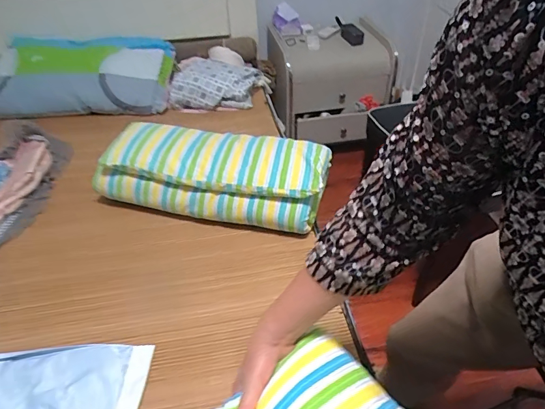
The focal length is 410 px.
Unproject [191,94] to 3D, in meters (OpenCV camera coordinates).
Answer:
(-0.266, -0.360, 1.330)

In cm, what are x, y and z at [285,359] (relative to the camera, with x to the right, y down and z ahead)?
(1.6, 18.8, 49.2)

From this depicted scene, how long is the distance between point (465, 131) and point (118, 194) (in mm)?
846

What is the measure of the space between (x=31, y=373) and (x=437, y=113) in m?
0.716

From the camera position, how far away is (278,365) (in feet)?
1.616

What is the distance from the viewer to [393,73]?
5.442 feet

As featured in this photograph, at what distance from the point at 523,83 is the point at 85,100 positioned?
4.198 ft

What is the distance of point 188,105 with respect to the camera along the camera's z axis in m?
1.357

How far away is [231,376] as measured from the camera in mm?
661

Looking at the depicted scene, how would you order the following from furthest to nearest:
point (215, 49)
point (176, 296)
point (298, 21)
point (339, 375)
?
point (298, 21) → point (215, 49) → point (176, 296) → point (339, 375)

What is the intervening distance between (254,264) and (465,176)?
58.7cm

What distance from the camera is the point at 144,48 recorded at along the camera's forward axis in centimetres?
145.5

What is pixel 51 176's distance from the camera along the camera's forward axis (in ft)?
3.556

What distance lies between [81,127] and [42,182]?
0.923 feet

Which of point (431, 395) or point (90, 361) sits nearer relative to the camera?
point (90, 361)

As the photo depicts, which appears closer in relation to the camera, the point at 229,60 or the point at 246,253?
the point at 246,253

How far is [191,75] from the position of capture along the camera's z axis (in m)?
1.318

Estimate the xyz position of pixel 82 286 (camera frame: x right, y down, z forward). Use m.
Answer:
(-0.376, 0.163, 0.802)

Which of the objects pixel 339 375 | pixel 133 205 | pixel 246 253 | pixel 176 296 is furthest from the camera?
pixel 133 205

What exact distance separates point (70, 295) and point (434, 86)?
74.7cm

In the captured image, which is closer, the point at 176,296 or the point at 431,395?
the point at 176,296

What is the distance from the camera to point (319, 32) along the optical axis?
5.516 feet

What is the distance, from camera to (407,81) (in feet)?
5.933
